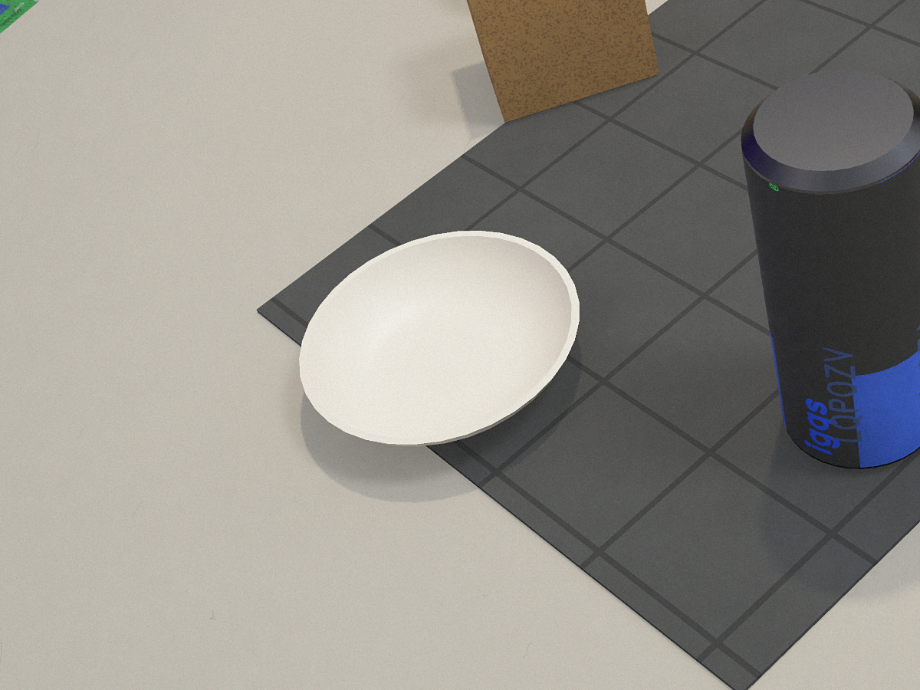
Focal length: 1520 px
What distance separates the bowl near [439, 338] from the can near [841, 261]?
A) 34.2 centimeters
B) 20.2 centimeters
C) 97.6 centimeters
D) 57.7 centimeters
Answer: B
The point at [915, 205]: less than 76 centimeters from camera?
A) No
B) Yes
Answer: B
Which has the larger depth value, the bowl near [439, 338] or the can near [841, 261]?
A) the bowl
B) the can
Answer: A
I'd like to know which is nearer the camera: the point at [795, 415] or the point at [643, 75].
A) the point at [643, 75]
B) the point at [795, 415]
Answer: B
